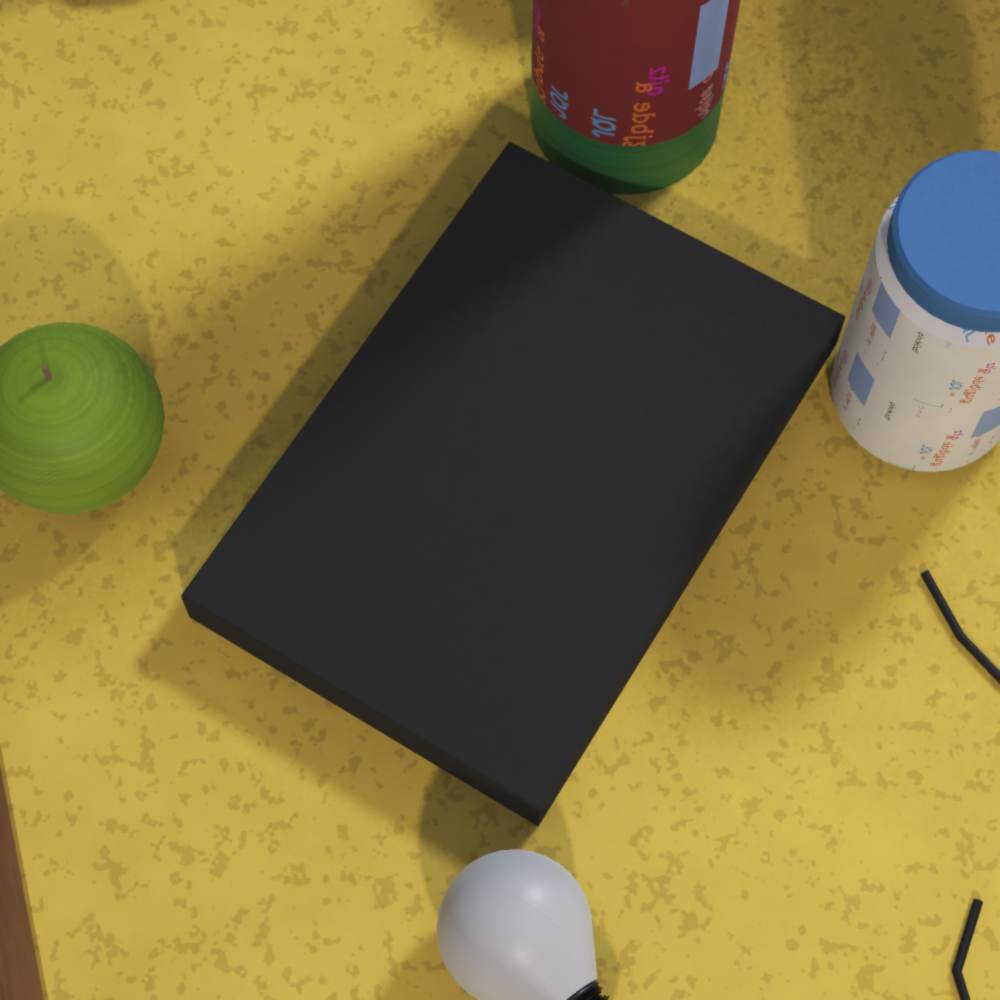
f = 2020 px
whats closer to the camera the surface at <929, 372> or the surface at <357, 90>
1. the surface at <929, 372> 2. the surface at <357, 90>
1
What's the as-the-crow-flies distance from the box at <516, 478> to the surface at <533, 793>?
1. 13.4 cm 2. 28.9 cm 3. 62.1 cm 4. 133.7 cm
1
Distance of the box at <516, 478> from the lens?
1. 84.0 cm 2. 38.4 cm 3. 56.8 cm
1
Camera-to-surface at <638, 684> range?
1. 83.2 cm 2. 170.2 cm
1
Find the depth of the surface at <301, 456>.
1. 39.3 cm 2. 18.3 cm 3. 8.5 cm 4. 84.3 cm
4
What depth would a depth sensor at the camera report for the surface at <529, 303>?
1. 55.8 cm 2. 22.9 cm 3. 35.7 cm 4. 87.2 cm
4
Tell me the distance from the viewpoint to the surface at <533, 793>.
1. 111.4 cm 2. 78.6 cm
2
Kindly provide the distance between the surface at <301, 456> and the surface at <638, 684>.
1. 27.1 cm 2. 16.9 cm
2
